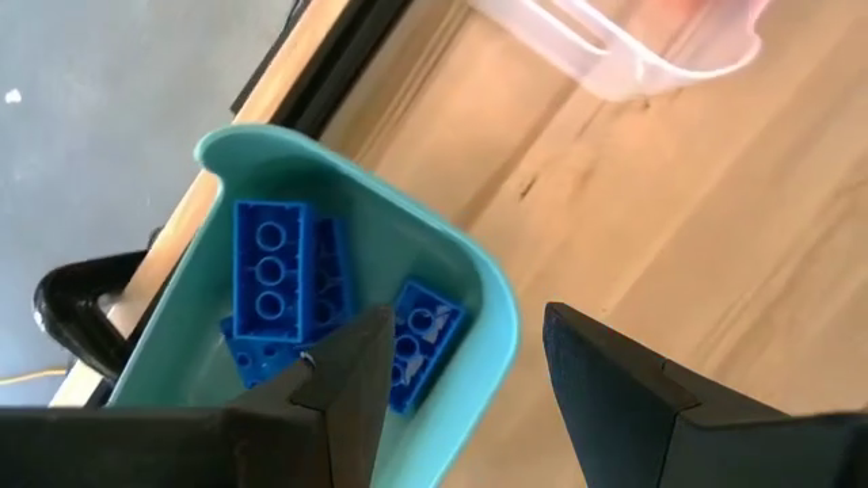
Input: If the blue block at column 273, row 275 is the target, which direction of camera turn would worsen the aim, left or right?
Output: right
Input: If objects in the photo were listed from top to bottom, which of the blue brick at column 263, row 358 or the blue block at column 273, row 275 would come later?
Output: the blue brick
